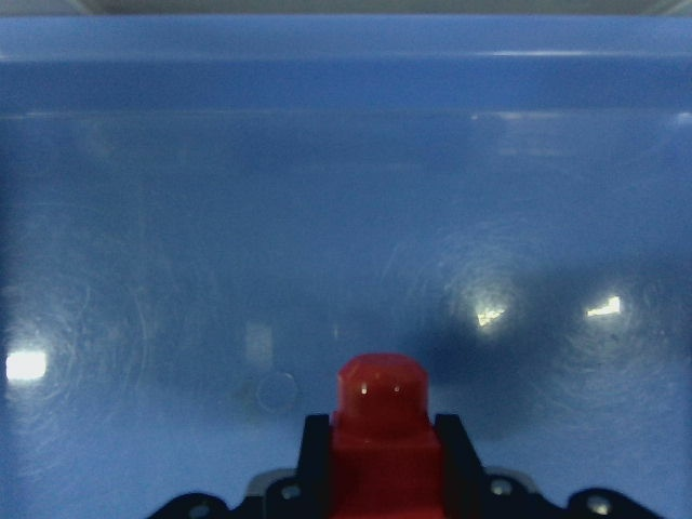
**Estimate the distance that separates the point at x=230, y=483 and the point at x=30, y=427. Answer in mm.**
81 mm.

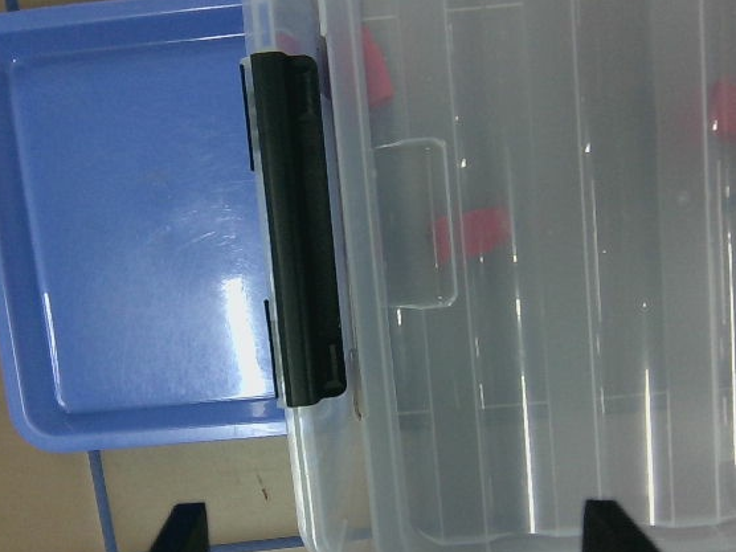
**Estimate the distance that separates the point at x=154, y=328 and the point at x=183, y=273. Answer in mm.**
52 mm.

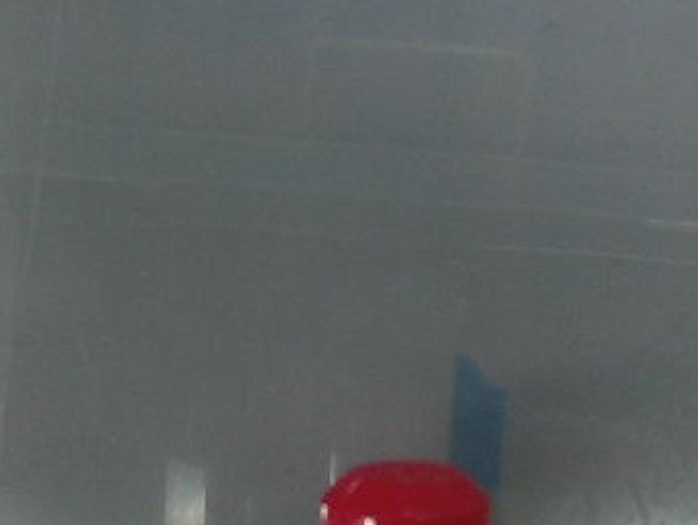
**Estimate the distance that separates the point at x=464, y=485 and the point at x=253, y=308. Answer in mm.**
55 mm.

